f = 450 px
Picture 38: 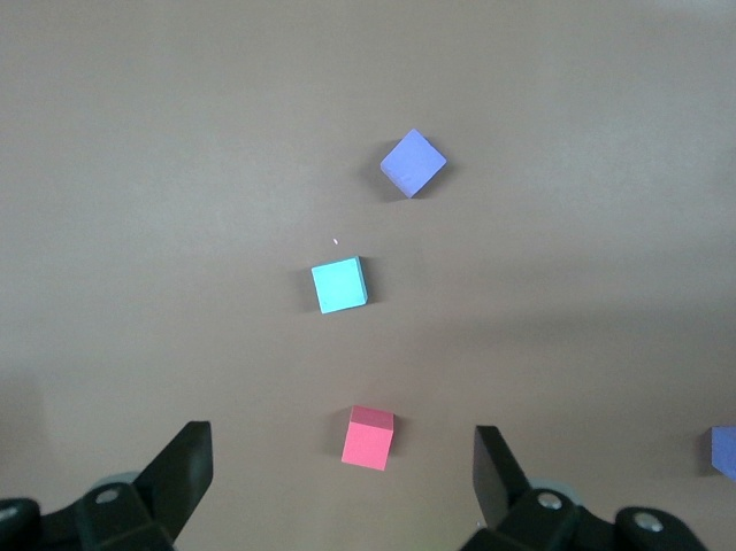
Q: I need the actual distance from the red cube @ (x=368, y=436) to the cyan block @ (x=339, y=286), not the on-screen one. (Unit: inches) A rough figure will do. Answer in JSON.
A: {"answer_in": 8}
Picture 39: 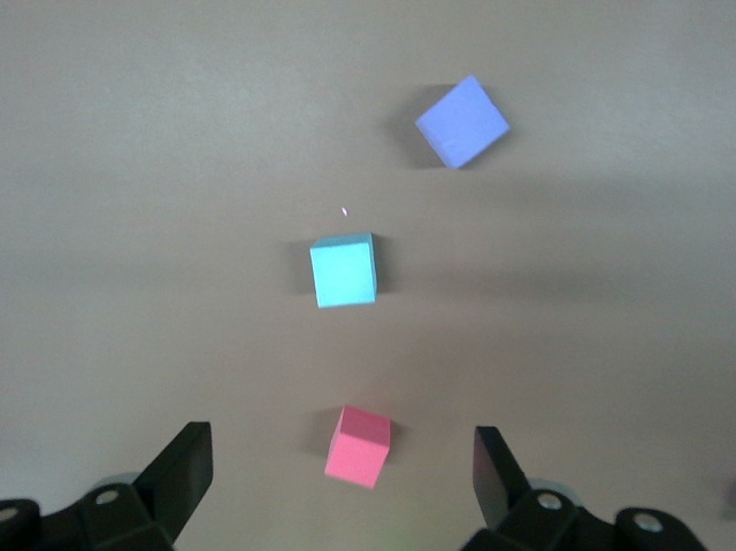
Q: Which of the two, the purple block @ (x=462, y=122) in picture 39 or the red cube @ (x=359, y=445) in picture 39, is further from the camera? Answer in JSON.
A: {"answer": "red cube"}
